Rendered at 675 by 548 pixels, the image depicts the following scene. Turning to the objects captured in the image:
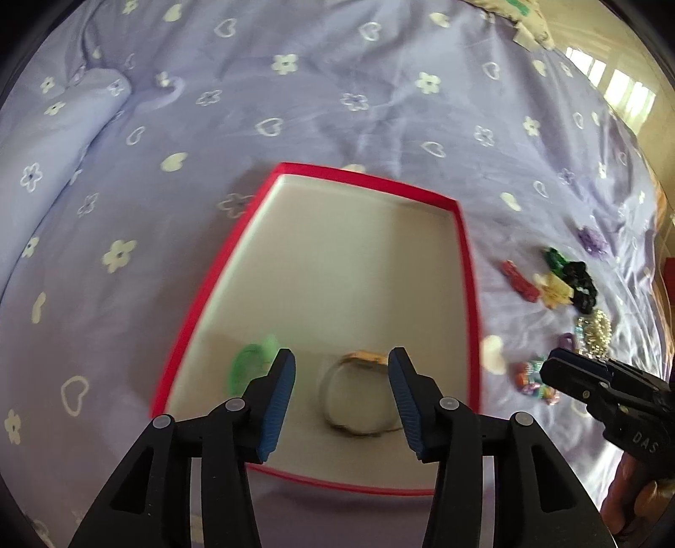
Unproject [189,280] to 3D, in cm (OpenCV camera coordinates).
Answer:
(-12.3, -0.7, 18.9)

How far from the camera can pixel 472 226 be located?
273mm

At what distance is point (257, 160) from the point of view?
0.278 meters

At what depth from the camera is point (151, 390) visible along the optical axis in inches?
5.47

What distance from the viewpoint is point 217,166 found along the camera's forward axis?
264 millimetres

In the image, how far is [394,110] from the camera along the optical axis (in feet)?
1.125

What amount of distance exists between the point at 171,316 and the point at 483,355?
248 mm

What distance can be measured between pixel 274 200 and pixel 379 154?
158 millimetres

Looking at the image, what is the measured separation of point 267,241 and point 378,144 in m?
0.217

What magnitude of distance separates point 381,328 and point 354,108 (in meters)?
0.332

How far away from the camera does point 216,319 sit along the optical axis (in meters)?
0.176

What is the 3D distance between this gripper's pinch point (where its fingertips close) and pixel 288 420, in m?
0.059

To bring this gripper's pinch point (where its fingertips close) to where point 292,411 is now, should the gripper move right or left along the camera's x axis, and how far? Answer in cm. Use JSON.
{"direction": "left", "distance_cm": 2.9}

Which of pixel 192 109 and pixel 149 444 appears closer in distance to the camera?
pixel 149 444

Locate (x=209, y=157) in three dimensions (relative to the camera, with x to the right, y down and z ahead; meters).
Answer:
(-0.162, -0.163, 0.268)

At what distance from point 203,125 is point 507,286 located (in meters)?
0.442

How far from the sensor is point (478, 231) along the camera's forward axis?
0.269 meters

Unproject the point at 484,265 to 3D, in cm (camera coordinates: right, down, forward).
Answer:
(15.0, -2.4, 24.3)

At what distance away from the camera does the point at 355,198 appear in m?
0.271

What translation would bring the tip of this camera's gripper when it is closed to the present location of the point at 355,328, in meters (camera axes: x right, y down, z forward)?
(0.012, -0.006, 0.059)

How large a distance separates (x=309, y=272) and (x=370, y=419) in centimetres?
12.1

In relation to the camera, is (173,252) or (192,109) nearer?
(173,252)

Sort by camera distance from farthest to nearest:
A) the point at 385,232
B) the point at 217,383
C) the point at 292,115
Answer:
the point at 292,115
the point at 385,232
the point at 217,383

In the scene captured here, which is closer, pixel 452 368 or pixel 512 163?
pixel 452 368

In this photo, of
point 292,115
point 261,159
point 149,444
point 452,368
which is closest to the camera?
point 149,444

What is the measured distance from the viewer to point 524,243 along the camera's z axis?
27.0 centimetres

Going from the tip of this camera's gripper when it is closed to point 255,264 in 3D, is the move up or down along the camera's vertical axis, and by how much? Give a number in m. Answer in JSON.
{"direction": "up", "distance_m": 0.054}
